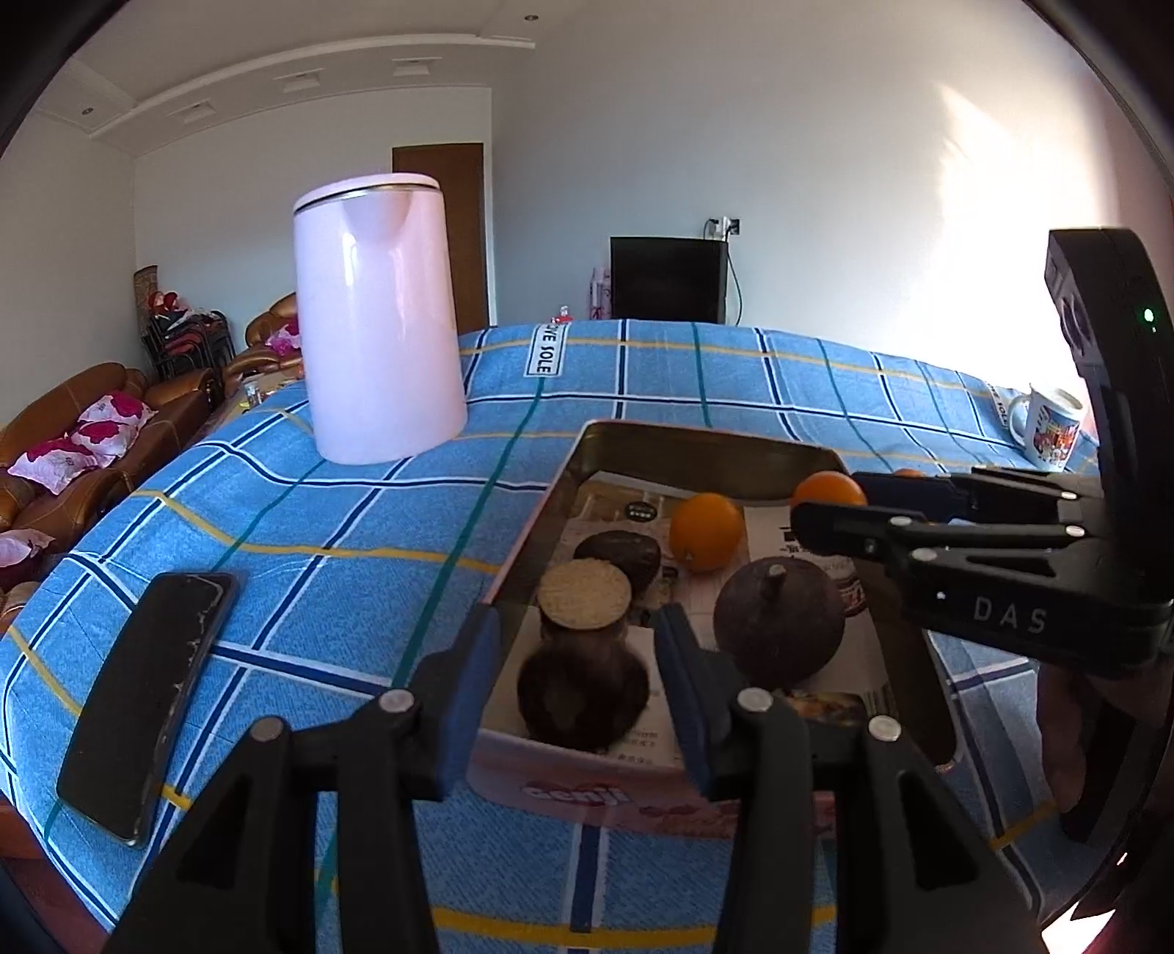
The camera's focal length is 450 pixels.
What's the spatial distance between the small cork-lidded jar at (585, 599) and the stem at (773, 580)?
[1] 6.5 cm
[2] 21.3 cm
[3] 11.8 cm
[1] 6.5 cm
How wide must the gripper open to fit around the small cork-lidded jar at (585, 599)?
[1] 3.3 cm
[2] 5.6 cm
[1] 3.3 cm
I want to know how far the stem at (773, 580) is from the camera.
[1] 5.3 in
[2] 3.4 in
[1] 5.3 in
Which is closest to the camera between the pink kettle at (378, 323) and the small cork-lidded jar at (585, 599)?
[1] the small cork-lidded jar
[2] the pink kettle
[1] the small cork-lidded jar
